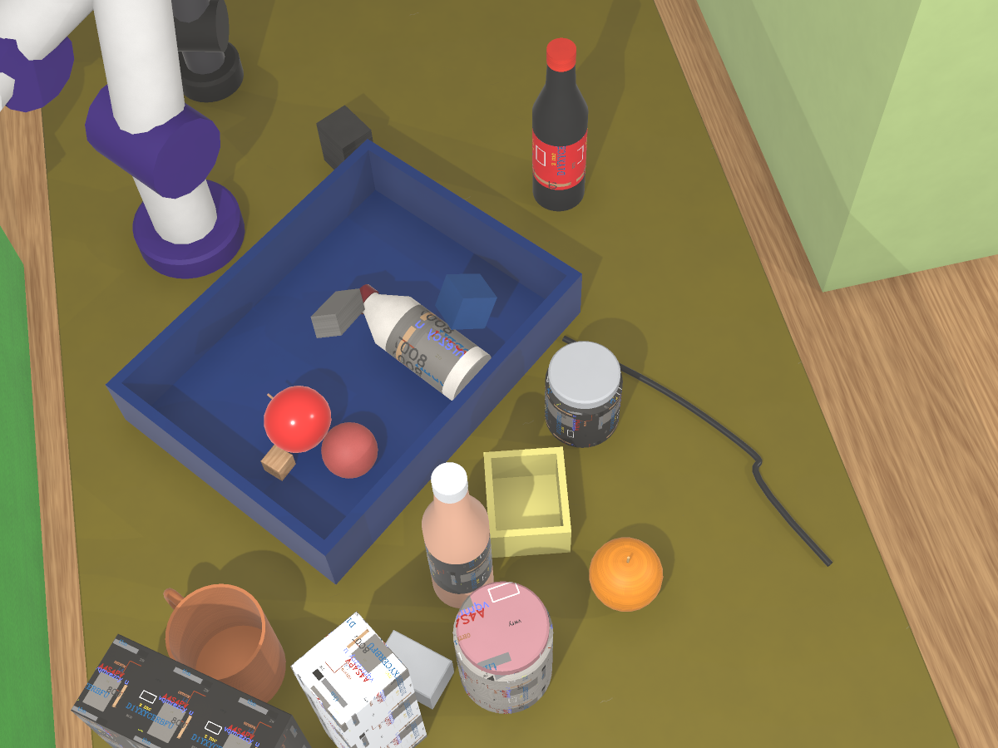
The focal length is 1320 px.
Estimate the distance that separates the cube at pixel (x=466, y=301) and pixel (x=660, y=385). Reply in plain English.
The distance is about 23 cm.
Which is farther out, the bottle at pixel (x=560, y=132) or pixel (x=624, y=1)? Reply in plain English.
Pixel (x=624, y=1) is the more distant one.
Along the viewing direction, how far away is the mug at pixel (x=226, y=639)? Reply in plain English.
Somewhere near 126 cm.
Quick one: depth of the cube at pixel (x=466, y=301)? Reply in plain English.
Looks like 134 cm.
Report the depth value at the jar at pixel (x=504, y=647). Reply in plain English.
Its depth is about 113 cm.
